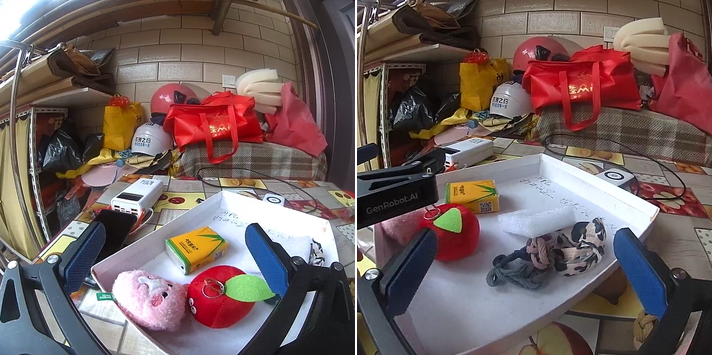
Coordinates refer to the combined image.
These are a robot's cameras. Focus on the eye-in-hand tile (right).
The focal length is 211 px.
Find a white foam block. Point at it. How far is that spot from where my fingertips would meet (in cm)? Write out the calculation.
Where the fingertips would meet: pixel (527, 225), depth ≈ 12.9 cm
White foam block: pixel (538, 219), depth ≈ 19.0 cm
Ahead = object depth - fingertip depth = 19.0 - 12.9 = 6.1 cm
Right of the fingertips ≈ 1.1 cm
Down from the fingertips ≈ 1.1 cm
Distance = √(ahead² + right² + down²) = √(6.1² + 1.1² + 1.1²) = 6.3 cm
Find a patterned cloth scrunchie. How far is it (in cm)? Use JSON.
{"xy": [582, 239], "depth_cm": 18.8}
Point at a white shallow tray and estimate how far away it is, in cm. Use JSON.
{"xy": [637, 206], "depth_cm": 25.3}
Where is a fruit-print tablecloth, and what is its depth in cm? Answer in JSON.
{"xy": [699, 209], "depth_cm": 29.1}
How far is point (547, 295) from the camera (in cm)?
16.6
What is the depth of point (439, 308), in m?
0.14
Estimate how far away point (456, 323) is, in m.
0.13
